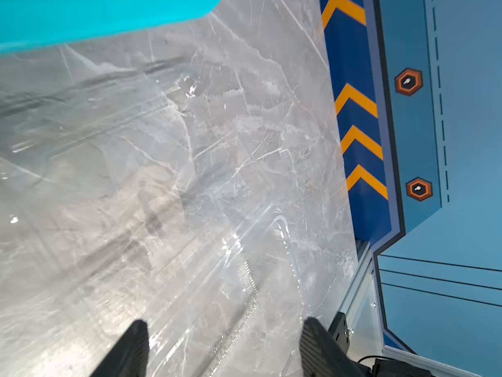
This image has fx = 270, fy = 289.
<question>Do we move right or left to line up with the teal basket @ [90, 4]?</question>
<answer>left</answer>
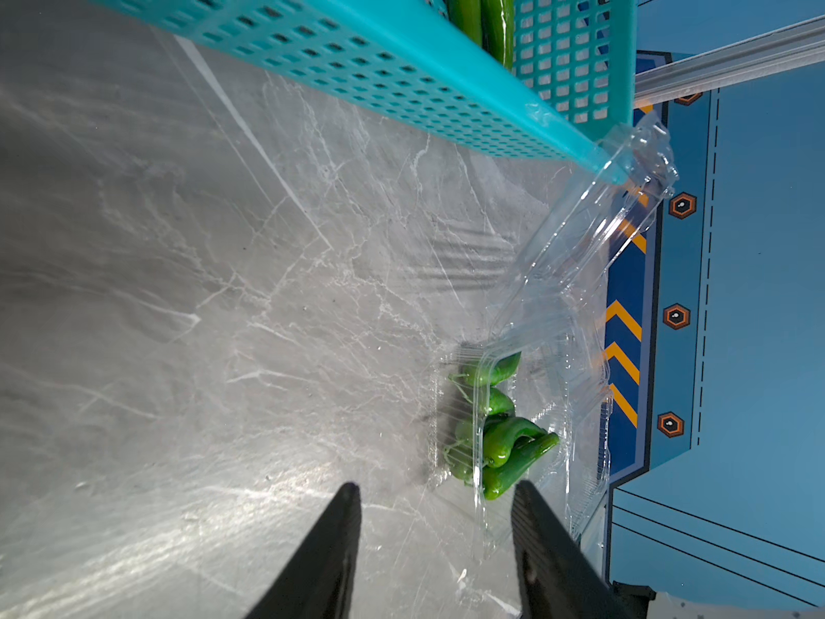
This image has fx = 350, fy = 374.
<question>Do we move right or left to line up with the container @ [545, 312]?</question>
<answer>right</answer>
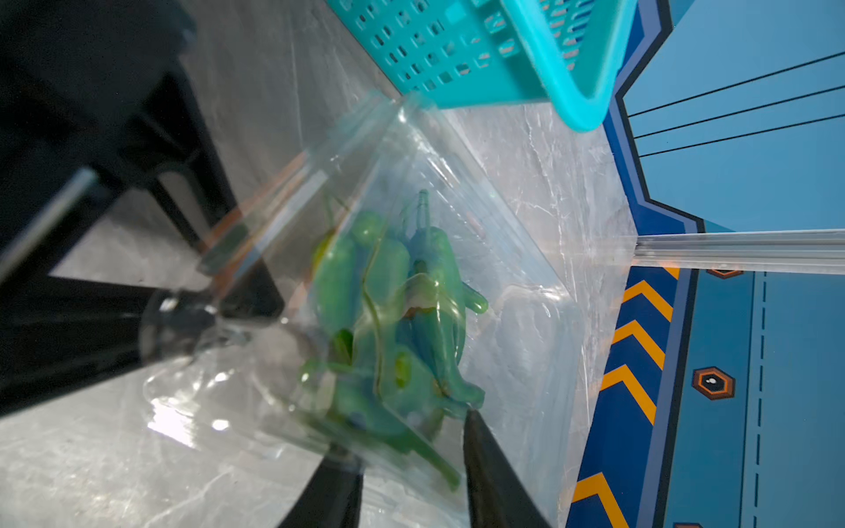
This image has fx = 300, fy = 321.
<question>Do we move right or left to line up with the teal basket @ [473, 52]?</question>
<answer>right</answer>
